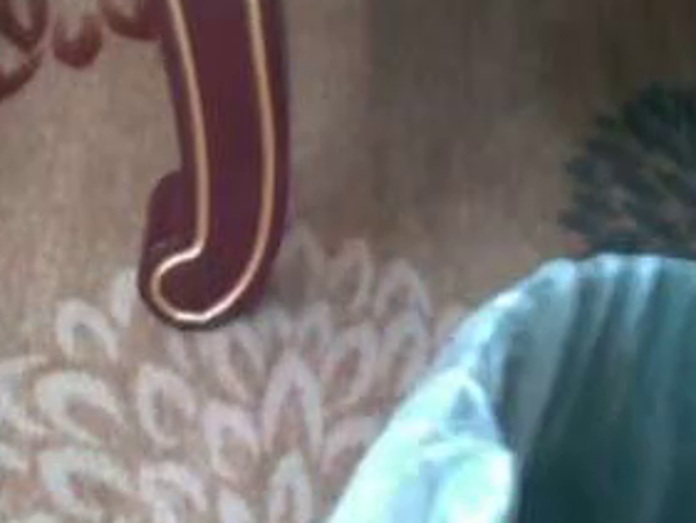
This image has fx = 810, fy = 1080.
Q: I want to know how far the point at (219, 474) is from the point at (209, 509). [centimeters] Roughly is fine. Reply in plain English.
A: The distance is about 2 cm.
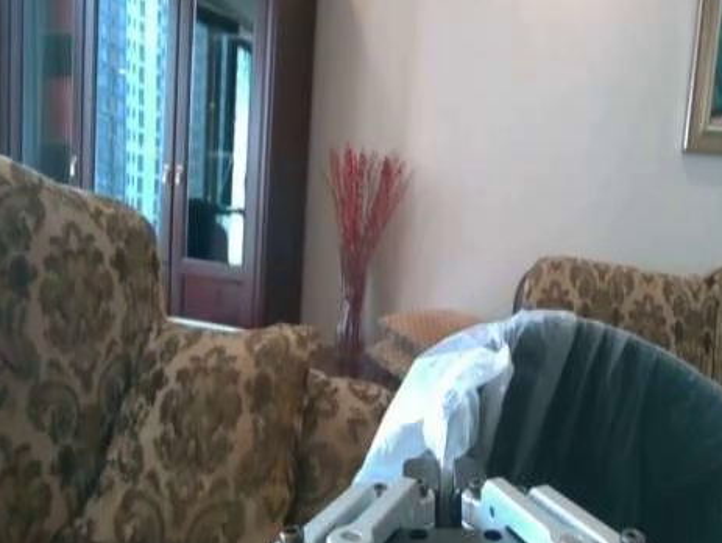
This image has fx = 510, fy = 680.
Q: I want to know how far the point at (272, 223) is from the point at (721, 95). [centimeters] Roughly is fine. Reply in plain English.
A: The distance is about 207 cm.
